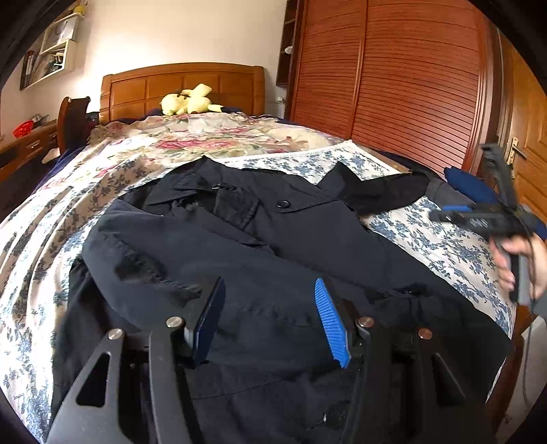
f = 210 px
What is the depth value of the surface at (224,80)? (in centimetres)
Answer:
144.1
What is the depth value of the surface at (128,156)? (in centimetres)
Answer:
63.5
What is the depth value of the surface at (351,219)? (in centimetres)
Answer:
31.6
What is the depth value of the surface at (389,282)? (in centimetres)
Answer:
22.6
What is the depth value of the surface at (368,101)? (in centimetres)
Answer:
86.4
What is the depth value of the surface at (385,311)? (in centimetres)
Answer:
16.7
